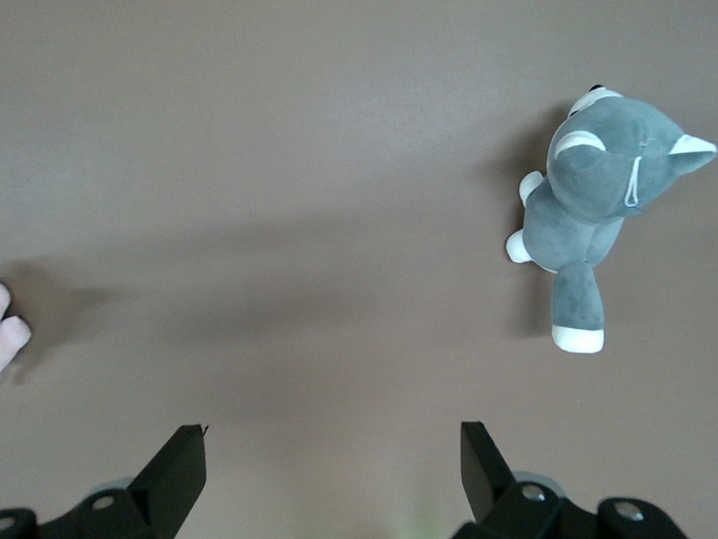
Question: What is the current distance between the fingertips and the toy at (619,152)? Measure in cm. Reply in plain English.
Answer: I'd put it at 36 centimetres.

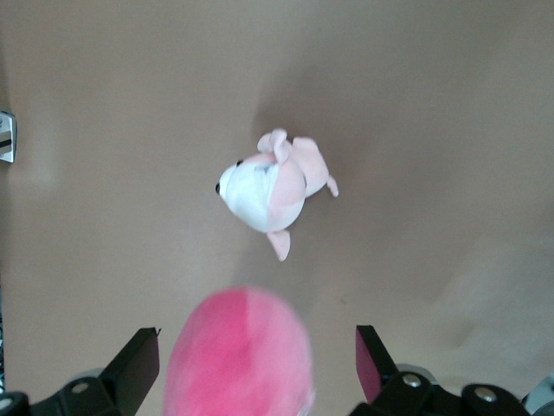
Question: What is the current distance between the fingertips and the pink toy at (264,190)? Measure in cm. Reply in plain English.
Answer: I'd put it at 25 centimetres.

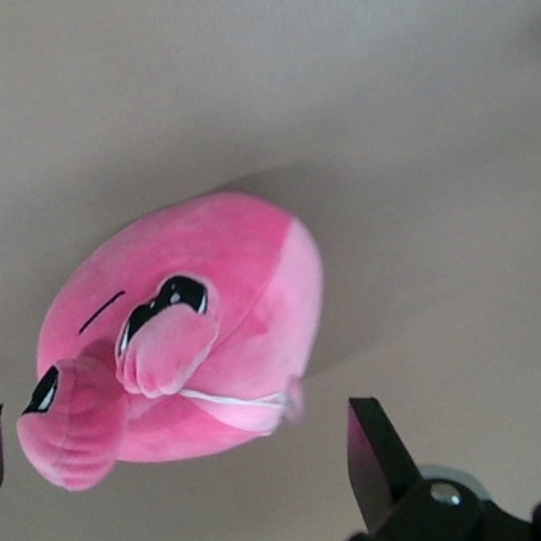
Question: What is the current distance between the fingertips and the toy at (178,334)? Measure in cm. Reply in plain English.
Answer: I'd put it at 7 centimetres.

